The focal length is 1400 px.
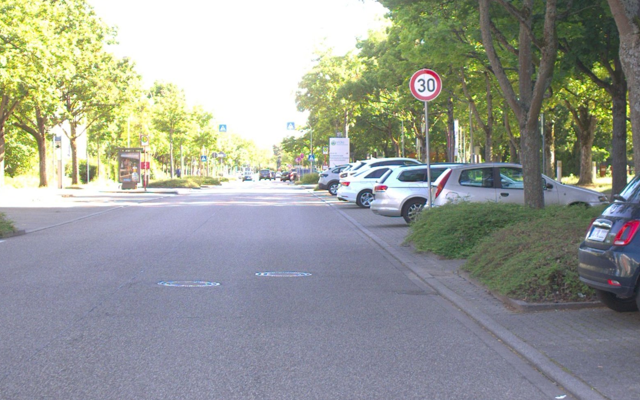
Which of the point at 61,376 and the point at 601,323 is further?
the point at 601,323

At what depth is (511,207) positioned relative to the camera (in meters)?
23.2

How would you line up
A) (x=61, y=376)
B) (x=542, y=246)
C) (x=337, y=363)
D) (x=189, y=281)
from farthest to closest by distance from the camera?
1. (x=189, y=281)
2. (x=542, y=246)
3. (x=337, y=363)
4. (x=61, y=376)

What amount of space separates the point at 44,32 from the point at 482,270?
107 feet

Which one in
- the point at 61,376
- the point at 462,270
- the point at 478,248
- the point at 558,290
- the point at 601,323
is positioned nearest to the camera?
the point at 61,376

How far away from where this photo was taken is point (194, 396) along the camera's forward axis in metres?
9.28

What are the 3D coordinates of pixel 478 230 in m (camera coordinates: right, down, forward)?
(2.48, 0.47, 21.95)

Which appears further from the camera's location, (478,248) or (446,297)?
(478,248)

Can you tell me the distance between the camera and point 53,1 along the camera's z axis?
50.7m

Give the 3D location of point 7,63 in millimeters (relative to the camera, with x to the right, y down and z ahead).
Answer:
(-11897, -5145, 53194)

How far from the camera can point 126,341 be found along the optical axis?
1199cm

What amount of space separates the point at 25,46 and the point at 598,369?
45.4 metres

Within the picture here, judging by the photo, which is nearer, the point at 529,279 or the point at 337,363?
the point at 337,363

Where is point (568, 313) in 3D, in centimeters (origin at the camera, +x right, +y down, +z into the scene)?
(248, 113, 1396)

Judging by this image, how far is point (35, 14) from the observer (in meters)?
48.7

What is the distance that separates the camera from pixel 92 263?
21.2m

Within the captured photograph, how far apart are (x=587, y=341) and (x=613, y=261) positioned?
3.01ft

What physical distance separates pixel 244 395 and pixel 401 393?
3.46ft

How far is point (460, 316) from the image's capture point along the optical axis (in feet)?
47.4

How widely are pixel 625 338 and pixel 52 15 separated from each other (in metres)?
41.9

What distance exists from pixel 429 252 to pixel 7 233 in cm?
967

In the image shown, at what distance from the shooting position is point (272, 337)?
492 inches

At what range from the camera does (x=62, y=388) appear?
9.49m
